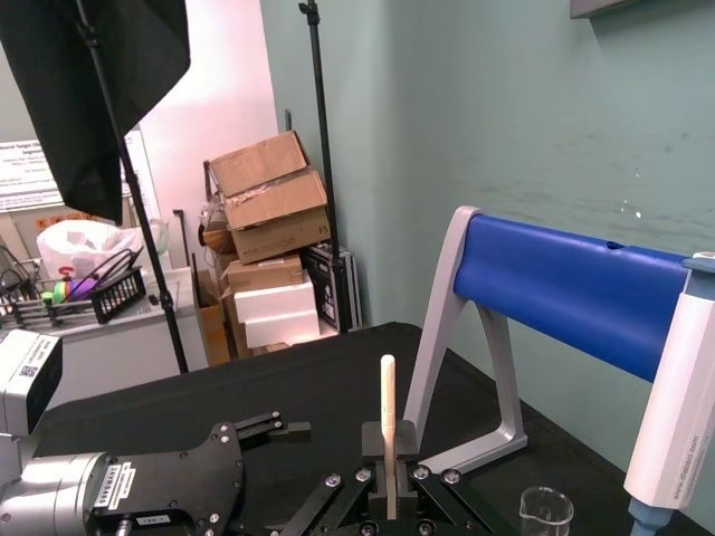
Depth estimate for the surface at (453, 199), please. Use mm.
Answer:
~1091 millimeters.
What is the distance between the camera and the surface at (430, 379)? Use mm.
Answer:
~398 millimeters.
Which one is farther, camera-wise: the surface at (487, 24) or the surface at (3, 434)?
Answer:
The surface at (487, 24).
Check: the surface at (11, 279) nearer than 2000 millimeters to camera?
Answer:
Yes.
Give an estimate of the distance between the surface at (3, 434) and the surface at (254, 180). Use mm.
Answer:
~1559 millimeters.
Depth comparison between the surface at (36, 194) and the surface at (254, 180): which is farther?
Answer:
The surface at (36, 194).
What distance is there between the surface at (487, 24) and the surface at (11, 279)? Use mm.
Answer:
~1428 millimeters.
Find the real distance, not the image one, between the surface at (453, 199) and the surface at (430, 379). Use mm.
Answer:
~766 millimeters.
